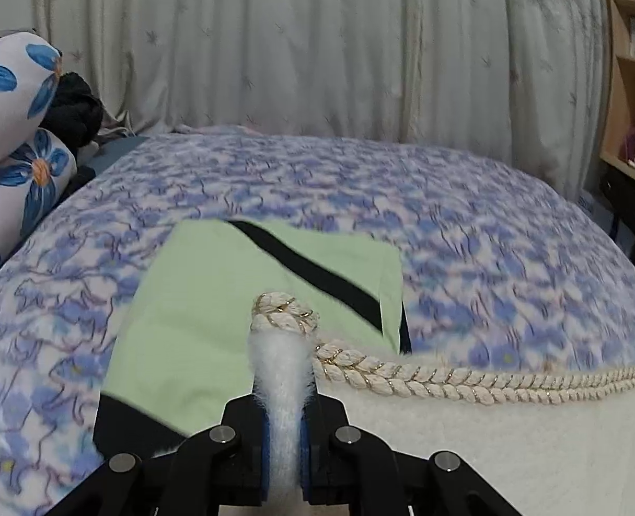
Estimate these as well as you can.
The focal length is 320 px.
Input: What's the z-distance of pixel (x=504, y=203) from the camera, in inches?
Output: 27.8
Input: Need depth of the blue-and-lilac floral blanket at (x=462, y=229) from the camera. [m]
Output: 0.556
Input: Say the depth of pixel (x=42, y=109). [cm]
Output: 42.2
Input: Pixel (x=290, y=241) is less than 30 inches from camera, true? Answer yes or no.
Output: Yes
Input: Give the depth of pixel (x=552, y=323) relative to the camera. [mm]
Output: 371
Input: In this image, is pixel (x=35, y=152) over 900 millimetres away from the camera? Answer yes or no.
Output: No
